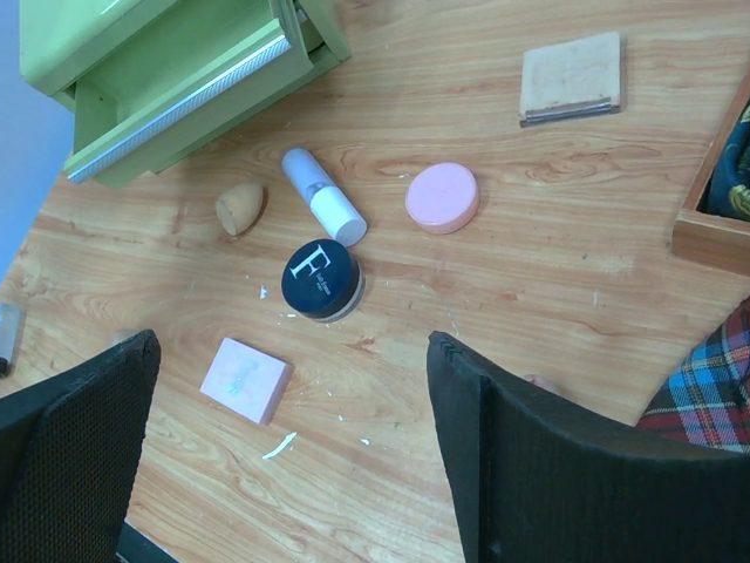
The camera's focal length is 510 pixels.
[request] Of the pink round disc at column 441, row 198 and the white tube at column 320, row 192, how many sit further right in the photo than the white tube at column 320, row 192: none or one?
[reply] one
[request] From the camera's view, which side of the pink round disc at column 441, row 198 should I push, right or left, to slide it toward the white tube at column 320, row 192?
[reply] right
